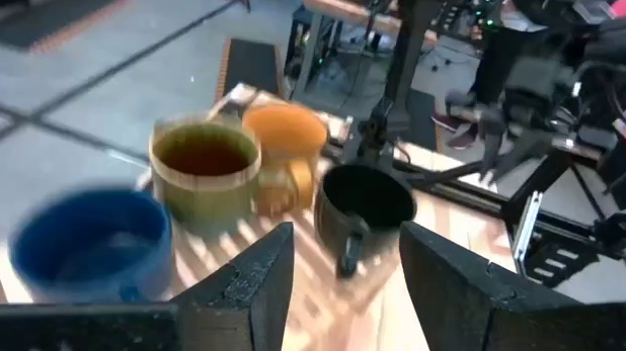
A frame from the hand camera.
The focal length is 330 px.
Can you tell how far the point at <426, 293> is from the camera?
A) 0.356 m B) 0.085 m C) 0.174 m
B
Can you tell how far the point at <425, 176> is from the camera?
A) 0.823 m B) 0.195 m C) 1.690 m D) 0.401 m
A
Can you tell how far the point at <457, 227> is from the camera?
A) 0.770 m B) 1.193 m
A
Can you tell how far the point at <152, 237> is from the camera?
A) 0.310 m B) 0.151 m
A
